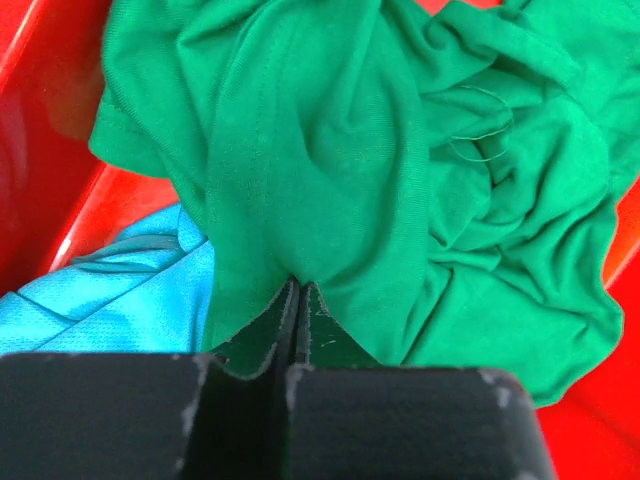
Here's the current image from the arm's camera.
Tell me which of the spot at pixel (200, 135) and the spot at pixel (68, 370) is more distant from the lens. spot at pixel (200, 135)
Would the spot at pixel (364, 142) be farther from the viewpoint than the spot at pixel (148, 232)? No
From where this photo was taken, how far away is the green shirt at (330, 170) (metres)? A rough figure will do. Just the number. 0.13
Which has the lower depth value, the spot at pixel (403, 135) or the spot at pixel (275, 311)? spot at pixel (275, 311)
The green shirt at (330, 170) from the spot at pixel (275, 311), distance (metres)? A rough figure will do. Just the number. 0.05
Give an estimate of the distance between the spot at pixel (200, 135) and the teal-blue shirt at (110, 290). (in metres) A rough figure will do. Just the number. 0.07
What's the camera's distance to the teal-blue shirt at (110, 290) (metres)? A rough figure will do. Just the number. 0.15
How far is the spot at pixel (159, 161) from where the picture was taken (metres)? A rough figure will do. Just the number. 0.15
